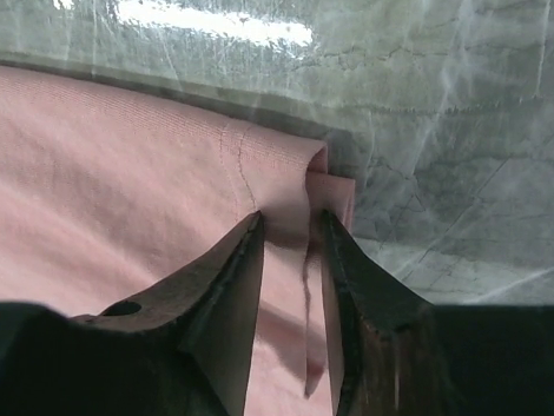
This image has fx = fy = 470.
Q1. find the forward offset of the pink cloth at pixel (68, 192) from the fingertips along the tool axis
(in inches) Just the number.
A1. 0.9

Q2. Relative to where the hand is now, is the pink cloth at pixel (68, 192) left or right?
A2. left

